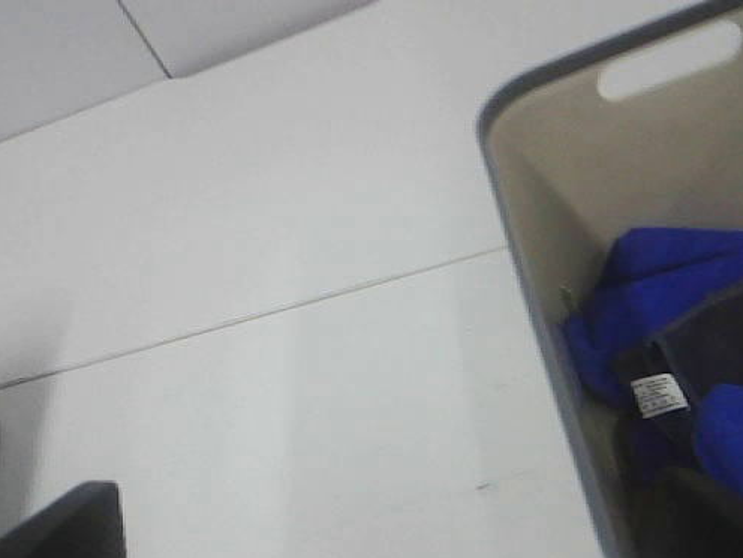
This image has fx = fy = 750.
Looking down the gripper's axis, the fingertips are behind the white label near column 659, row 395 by 316 mm.
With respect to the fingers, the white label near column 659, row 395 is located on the right.
